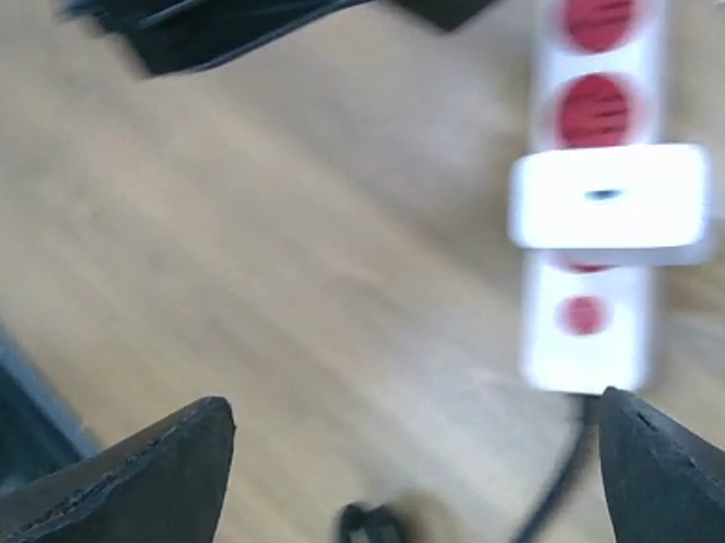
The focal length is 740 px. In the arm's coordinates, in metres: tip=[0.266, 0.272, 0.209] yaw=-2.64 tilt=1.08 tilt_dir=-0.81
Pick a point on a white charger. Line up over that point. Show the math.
White charger: pixel (610, 202)
Spot straight below the gripper: (613, 416)
Offset right in the image ~ 0.023 m
Offset up in the image ~ 0.064 m
Image right, in the arm's axes = (cos(yaw), sin(yaw)) = (cos(-2.64), sin(-2.64)) = (-0.877, -0.481)
Image up, in the arm's axes = (-sin(yaw), cos(yaw)) = (0.481, -0.877)
Move = offset right * image right + offset up * image up = 0.023 * (-0.877, -0.481) + 0.064 * (0.481, -0.877) = (0.011, -0.067) m
Goal = tip + move = (0.266, 0.272) + (0.011, -0.067) = (0.277, 0.205) m
Length of the move = sqrt(0.011**2 + (-0.067)**2) = 0.068 m
Lined up before the move (within 0.02 m)? 0.068 >= 0.02, so no
